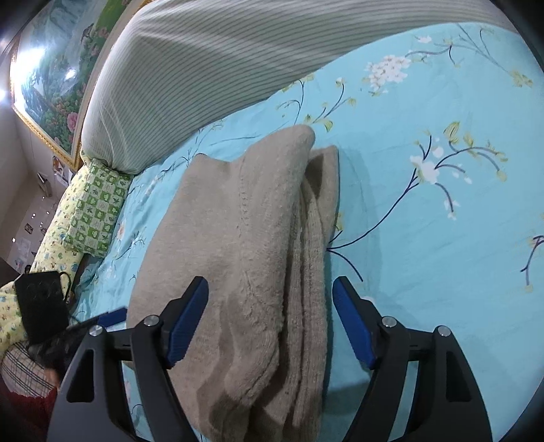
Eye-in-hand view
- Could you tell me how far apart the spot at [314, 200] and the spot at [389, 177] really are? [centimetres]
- Approximately 7.0 cm
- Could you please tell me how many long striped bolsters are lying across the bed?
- Just one
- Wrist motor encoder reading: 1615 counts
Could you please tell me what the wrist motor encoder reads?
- 1615 counts
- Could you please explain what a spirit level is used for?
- A spirit level is used to check whether a surface is perfectly horizontal or vertical.
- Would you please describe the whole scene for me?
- A folded grey-brown piece of cloth that looks like a garment lies on a light blue sheet printed with flowering branches. Behind it are a long striped cushion and a green patterned pillow. Black gripper parts show along the lower edge of the photo.
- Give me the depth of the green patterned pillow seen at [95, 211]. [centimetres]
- Approximately 60.4 cm
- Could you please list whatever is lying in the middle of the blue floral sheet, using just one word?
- Garment
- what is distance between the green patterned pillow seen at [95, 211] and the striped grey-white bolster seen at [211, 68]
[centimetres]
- Approximately 67.7 cm
